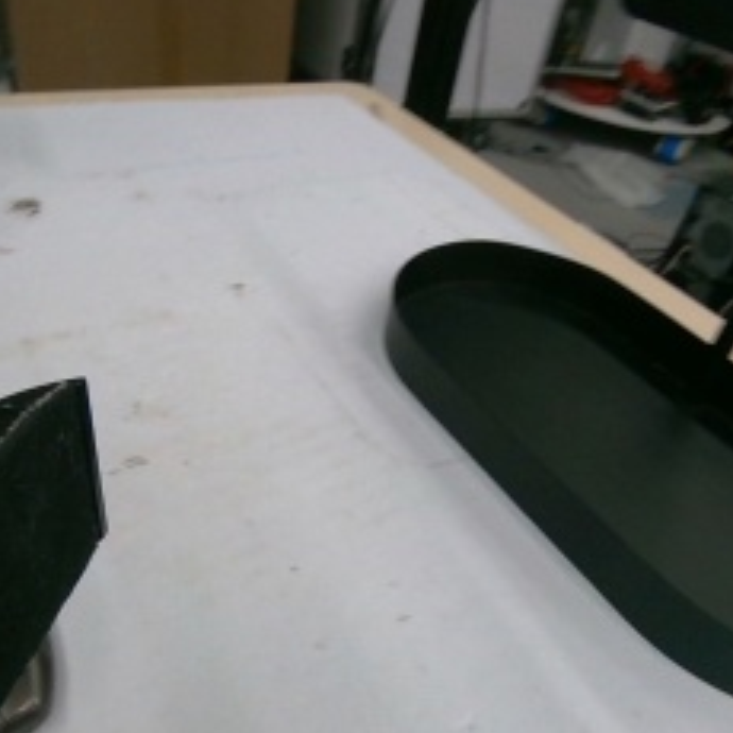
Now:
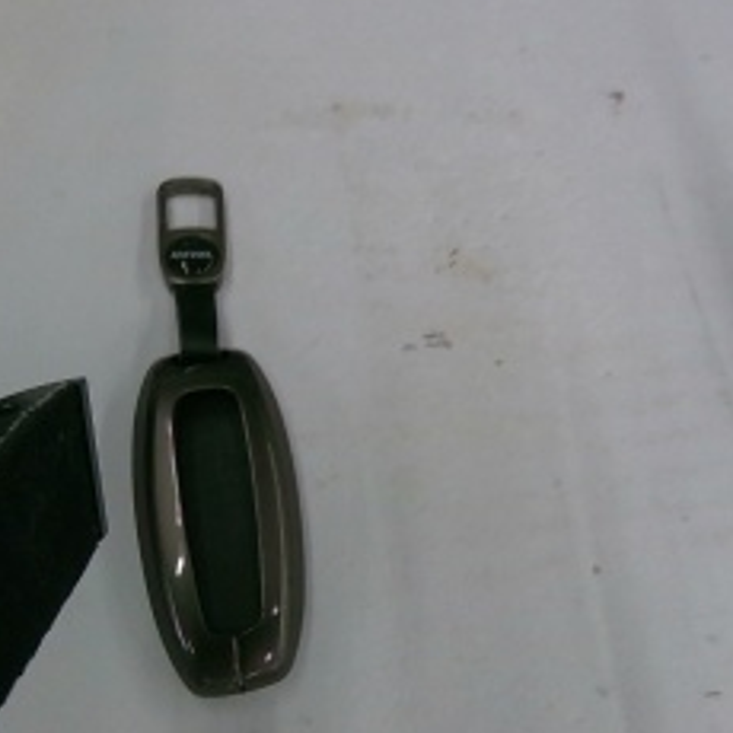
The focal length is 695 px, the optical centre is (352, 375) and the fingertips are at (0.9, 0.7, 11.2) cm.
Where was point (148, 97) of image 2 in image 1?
out of view
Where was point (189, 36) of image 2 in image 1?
out of view
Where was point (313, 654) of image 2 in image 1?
[74, 701]
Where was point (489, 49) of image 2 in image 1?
[137, 282]
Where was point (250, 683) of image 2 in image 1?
out of view
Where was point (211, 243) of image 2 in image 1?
out of view
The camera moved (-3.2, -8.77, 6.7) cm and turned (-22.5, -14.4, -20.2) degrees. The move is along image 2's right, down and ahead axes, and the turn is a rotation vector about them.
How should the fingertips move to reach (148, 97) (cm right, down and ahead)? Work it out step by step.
Same point in image 1: out of view, so can't triangulate
Depth ≈ 24.5 cm
Right of the camera = (x - centre x) * depth / focal length = (148 - 352) * 24.5 / 695 = -7.2 cm
Down from the camera = (y - centre y) * depth / focal length = (97 - 375) * 24.5 / 695 = -9.8 cm
Offset = (right, down, depth) - fingertips = (-7.2, -9.8, 24.5) - (0.9, 0.7, 11.2) = (-8.1, -10.5, 13.3) cm
Would the fingertips close on that exact spot? no
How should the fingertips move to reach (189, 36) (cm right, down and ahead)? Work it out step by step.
Same point in image 1: out of view, so can't triangulate
Depth ≈ 26.0 cm
Right of the camera ≈ -6.2 cm
Down from the camera ≈ -12.8 cm
Offset = (right, down, depth) - fingertips = (-6.2, -12.8, 26.0) - (0.9, 0.7, 11.2) = (-7.1, -13.5, 14.8) cm
Would the fingertips close on that exact spot? no
